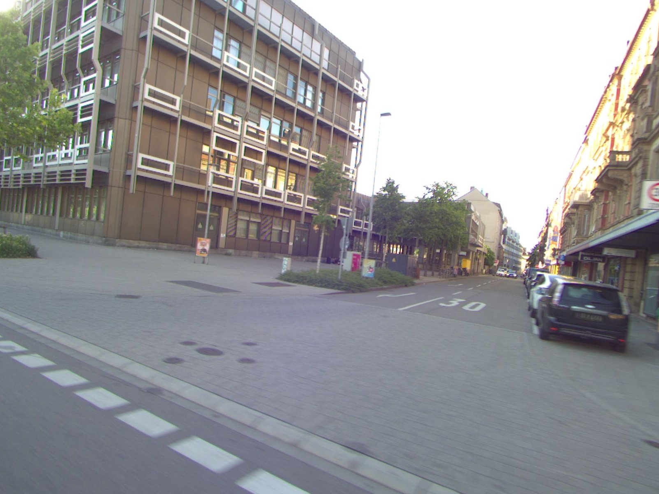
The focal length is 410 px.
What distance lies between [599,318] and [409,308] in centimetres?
513

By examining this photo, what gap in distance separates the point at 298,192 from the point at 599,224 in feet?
78.5

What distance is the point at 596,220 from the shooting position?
3023 centimetres

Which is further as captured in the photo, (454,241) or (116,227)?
(454,241)

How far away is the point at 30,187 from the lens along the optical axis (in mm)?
33531

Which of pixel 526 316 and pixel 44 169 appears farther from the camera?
pixel 44 169

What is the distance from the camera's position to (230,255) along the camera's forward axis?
3137 centimetres

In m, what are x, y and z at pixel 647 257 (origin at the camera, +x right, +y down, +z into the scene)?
(14.97, 0.50, 18.86)

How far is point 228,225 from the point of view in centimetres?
3177

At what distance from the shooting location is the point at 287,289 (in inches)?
571

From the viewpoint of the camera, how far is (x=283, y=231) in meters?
36.0

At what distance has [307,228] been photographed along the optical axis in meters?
38.5

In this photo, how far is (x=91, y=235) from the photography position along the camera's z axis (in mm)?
25909

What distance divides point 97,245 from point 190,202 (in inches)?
248

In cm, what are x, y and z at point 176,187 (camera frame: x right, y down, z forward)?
(-1029, -383, 2773)

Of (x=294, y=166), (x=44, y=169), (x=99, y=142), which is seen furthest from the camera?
(x=294, y=166)

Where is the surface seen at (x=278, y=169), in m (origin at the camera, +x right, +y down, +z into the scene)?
(-4.37, -6.34, 34.98)

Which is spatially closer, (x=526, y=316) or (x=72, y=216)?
(x=526, y=316)

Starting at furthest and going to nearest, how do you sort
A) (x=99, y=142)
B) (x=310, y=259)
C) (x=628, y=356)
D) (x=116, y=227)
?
(x=310, y=259) → (x=99, y=142) → (x=116, y=227) → (x=628, y=356)

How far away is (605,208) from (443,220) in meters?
13.4

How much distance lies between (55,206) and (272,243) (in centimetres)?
1612

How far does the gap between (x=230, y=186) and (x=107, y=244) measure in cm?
961

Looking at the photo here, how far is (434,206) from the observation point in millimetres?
38310
